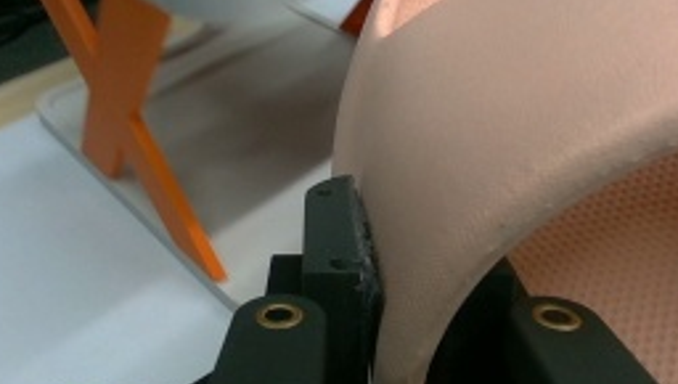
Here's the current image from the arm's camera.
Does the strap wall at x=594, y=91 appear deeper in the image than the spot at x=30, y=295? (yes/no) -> no
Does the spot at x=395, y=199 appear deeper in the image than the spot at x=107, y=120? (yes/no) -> no
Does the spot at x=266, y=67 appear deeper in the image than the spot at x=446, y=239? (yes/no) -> yes
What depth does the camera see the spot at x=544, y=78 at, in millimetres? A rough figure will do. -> about 72 mm
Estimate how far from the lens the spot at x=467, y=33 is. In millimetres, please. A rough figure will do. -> about 86 mm
